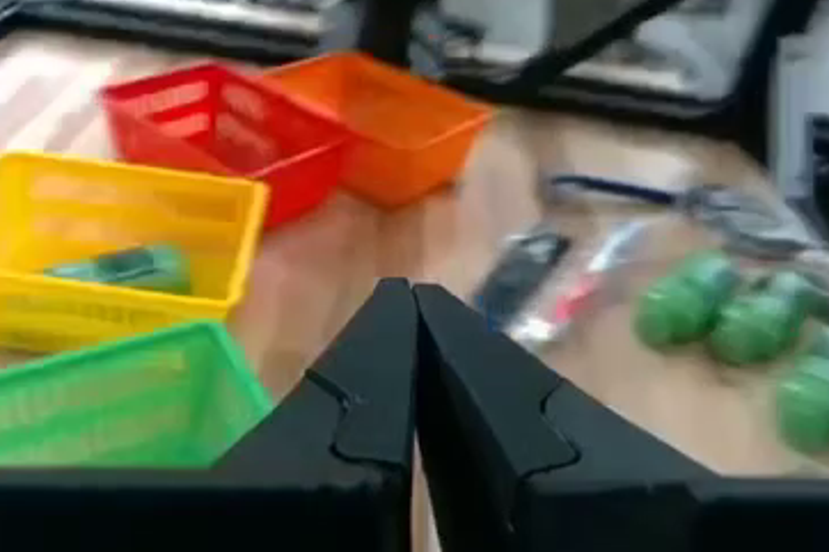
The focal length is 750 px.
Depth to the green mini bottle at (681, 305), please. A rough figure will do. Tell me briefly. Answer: Along the camera's viewing axis, the green mini bottle at (681, 305) is 19 in out.
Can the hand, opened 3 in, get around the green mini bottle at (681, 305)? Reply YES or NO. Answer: YES
